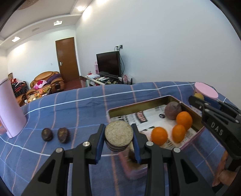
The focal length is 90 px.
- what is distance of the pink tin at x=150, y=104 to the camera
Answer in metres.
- 0.247 metres
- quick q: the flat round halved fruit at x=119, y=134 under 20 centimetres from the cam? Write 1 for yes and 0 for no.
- 1
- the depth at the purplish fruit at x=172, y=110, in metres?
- 0.203 metres
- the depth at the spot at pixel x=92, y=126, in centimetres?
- 22.9 centimetres
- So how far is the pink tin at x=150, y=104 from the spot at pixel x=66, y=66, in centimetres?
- 429.6 centimetres
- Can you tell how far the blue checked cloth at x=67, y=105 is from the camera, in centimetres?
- 26.5 centimetres
